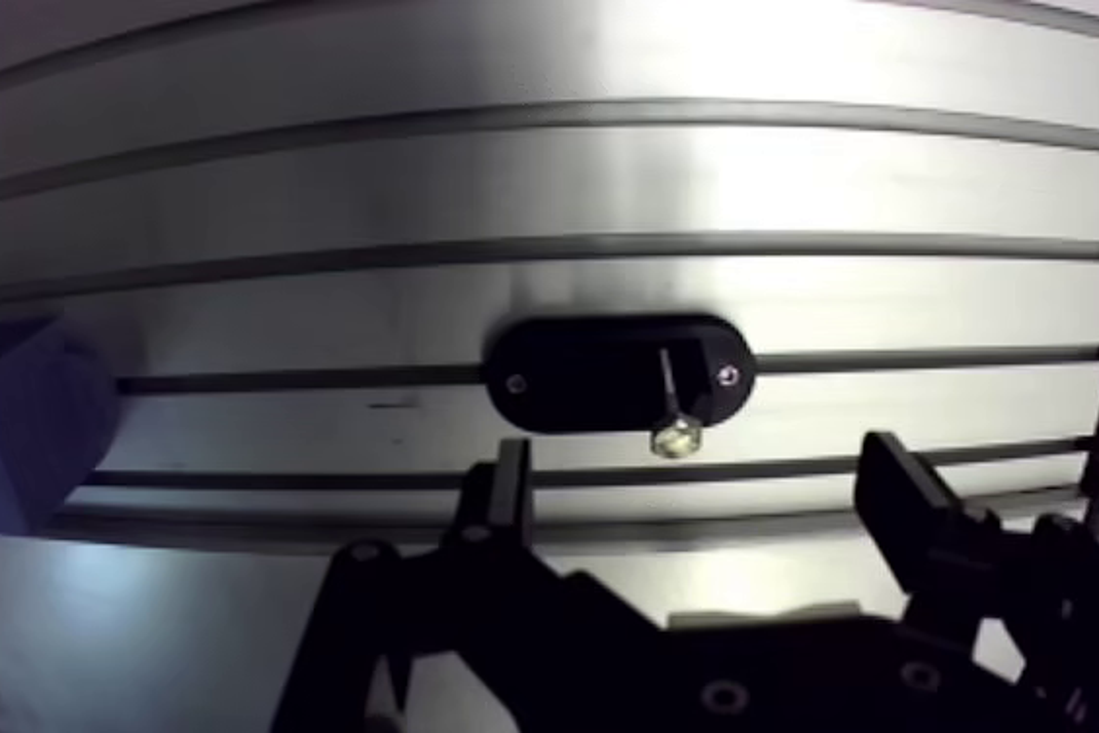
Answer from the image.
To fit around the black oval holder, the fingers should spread 4.4 cm.
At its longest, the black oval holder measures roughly 10.5 cm.
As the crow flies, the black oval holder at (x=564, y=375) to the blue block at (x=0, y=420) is 23.4 cm.
